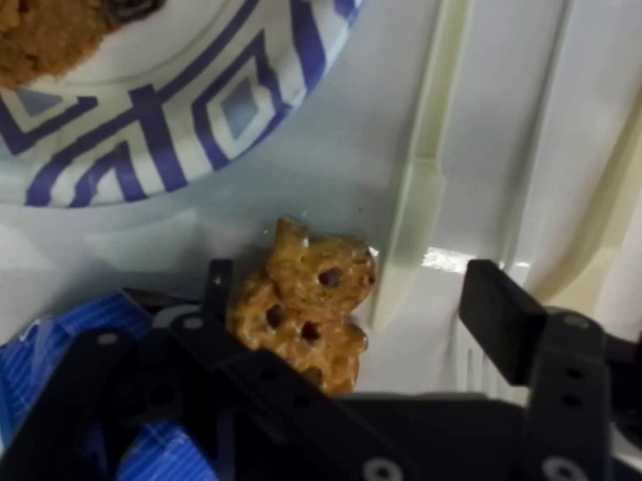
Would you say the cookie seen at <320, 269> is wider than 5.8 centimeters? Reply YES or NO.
NO
